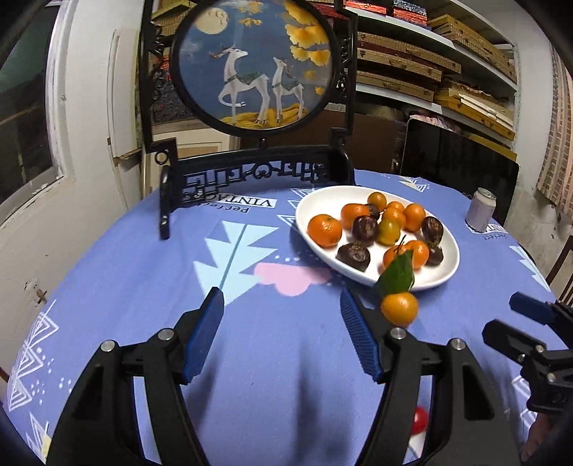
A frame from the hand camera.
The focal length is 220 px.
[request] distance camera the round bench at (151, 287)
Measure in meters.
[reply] 0.219 meters
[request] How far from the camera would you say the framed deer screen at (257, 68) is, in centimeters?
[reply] 28.7 centimeters
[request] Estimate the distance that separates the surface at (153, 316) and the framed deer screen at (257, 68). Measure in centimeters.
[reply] 38.4 centimeters
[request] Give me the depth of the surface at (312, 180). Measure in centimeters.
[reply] 45.6 centimeters
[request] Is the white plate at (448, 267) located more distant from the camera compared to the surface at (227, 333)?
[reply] yep
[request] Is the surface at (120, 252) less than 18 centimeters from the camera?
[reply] nope
